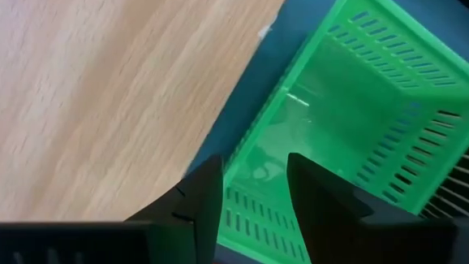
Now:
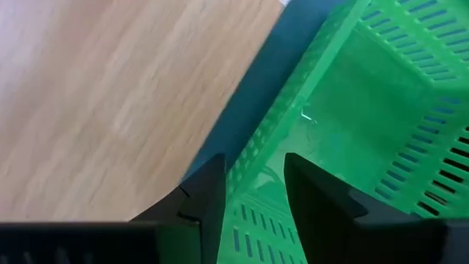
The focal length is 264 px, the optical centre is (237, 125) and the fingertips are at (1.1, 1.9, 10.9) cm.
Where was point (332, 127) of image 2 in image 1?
[312, 129]
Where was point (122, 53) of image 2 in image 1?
[140, 78]
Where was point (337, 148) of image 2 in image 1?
[318, 146]
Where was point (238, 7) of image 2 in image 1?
[226, 40]
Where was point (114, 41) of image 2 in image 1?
[135, 70]
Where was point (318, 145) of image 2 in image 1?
[302, 144]
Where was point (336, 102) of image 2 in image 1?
[315, 108]
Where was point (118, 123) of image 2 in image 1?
[138, 131]
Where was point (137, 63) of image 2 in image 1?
[152, 85]
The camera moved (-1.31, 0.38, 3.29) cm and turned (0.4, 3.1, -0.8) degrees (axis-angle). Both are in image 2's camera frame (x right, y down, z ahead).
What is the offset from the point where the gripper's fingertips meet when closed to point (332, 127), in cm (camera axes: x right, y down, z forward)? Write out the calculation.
In image 1: (312, 129)
Lens distortion: small
With the camera's turn undone = (312, 129) rotated by (-0.4, -3.1, 0.8) degrees = (297, 132)
Shift in x = 297 − 332 = -35 px
Pixels from centre = 297 − 237 = 60 px
Depth = (focal length × move right − pixels from centre × move ahead) / shift = (264 × (-1.31) − 60 × 3.29) / (-35) = (-345.84 − 197.4) / (-35) = -543.24 / (-35) = 15.5 cm
Right of the camera = (x − centre x) × depth / focal length = (332 − 237) × 15.5 / 264 = 5.6 cm
Down from the camera = (y − centre y) × depth / focal length = (127 − 125) × 15.5 / 264 = 0.1 cm
Offset = (right, down, depth) − fingertips = (5.6, 0.1, 15.5) − (1.1, 1.9, 10.9) = (4.5, -1.8, 4.6) cm
Between the fingers? no
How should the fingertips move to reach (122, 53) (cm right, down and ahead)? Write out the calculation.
In image 1: (140, 78)
Lens distortion: small
With the camera's turn undone = (140, 78) rotated by (-0.4, -3.1, 0.8) degrees = (124, 77)
Shift in y = 77 − 53 = 24 px
Pixels from centre = 77 − 125 = -48 px
Depth = (focal length × move down − pixels from centre × move ahead) / shift = (264 × 0.38 − (-48) × 3.29) / 24 = (100.32 − (-157.92)) / 24 = 258.24 / 24 = 10.8 cm
Right of the camera = (x − centre x) × depth / focal length = (122 − 237) × 10.8 / 264 = -4.7 cm
Down from the camera = (y − centre y) × depth / focal length = (53 − 125) × 10.8 / 264 = -2.9 cm
Offset = (right, down, depth) − fingertips = (-4.7, -2.9, 10.8) − (1.1, 1.9, 10.9) = (-5.8, -4.8, -0.1) cm
Between the fingers? no
